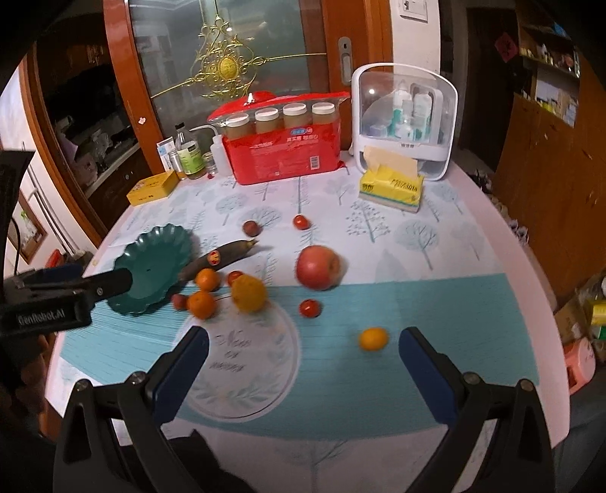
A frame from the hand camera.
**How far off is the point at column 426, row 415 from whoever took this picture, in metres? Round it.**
0.21 metres.

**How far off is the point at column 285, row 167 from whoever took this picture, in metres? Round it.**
0.56 metres.

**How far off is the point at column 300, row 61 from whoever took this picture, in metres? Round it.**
0.50 metres.

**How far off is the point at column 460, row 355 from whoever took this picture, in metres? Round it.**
0.26 metres.

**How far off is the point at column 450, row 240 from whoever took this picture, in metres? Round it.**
0.39 metres.

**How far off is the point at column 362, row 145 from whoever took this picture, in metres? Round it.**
0.49 metres.

